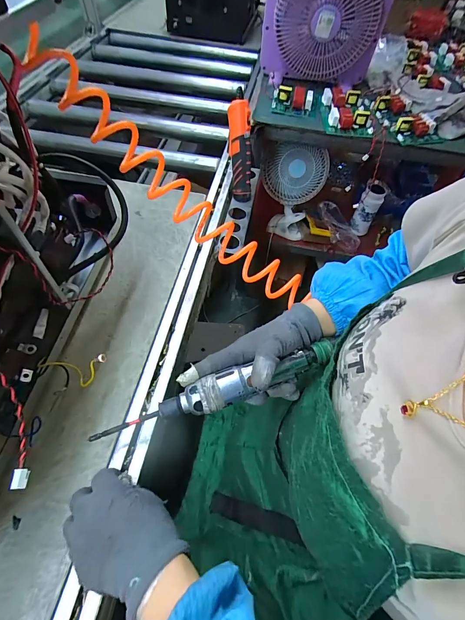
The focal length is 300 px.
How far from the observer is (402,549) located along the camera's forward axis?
171 millimetres

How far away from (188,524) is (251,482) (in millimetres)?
119

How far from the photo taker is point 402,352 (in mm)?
223

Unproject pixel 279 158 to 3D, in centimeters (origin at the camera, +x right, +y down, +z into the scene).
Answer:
(14.6, -47.0, 93.3)

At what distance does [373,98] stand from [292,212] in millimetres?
389

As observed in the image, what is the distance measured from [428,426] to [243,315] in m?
1.17

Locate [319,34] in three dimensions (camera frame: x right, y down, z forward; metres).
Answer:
(0.223, -0.707, 0.764)

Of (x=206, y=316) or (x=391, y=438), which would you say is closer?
(x=391, y=438)

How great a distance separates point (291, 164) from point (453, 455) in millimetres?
933

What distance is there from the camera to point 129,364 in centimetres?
44.4

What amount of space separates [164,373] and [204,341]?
68.4 centimetres

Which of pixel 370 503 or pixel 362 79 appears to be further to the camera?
pixel 362 79

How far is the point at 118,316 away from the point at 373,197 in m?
0.92

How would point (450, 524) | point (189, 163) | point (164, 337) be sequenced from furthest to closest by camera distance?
1. point (189, 163)
2. point (164, 337)
3. point (450, 524)

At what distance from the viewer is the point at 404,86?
821 mm

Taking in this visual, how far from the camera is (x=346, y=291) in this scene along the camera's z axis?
377 mm

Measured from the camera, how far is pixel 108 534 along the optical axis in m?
0.27

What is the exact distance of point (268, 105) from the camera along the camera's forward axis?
2.606ft

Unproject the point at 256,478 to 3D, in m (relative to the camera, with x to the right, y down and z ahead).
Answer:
(0.032, 0.229, 0.420)

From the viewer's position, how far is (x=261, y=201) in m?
1.09

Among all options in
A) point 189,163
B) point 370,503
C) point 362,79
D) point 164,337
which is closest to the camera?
point 370,503

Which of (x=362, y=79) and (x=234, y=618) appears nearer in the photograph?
(x=234, y=618)

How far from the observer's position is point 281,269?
4.002 feet
